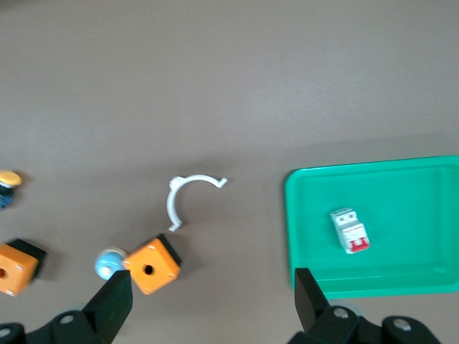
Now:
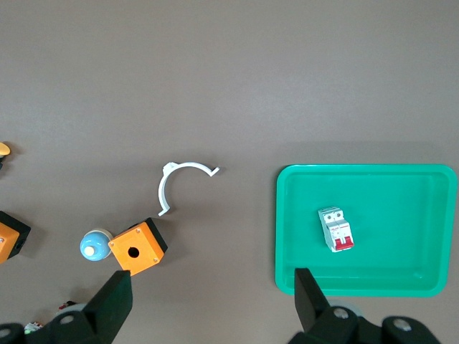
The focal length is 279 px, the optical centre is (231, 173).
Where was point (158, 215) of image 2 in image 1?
[170, 230]
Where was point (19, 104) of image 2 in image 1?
[25, 133]
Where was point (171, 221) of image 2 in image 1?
[183, 236]
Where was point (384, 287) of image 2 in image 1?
[404, 284]
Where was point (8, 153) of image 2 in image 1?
[19, 182]
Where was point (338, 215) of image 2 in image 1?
[351, 216]
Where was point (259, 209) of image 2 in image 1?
[271, 216]
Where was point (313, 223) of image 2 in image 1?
[325, 226]
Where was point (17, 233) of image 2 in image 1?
[34, 259]
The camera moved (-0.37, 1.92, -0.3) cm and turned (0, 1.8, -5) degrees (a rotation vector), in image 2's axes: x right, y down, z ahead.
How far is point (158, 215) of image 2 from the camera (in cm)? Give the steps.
Match in image 1: (170, 230)
Lens distortion: small
Without the rotation = (170, 230) rotated by (0, -1.8, 5) degrees = (156, 224)
Disparity in y = 224 − 215 = 9 px, too small to triangulate
Estimated depth ≈ 56.8 cm
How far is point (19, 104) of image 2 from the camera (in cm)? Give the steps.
Match in image 1: (25, 133)
Lens distortion: small
Without the rotation = (25, 133) rotated by (0, -1.8, 5) degrees = (16, 113)
Disparity in y = 113 − 104 = 9 px, too small to triangulate
Estimated depth ≈ 55.3 cm
